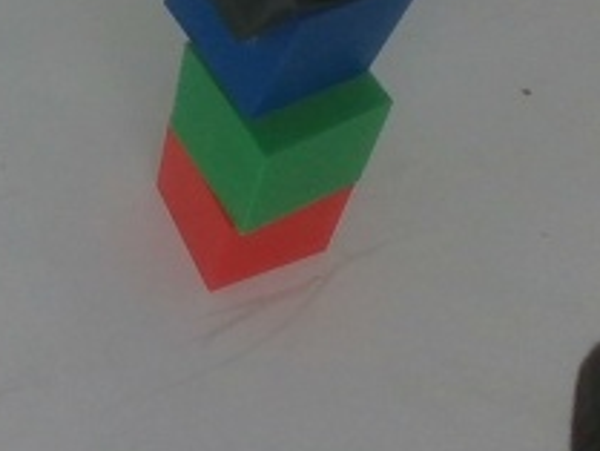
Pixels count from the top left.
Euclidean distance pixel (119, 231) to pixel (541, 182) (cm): 17.3
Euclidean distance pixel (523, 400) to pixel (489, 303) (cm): 4.0
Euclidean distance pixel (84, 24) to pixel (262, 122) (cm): 17.6
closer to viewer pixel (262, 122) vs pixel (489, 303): pixel (262, 122)
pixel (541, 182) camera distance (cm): 54.1
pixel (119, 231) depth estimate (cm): 50.1
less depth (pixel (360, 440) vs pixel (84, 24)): pixel (360, 440)
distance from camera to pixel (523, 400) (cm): 49.2
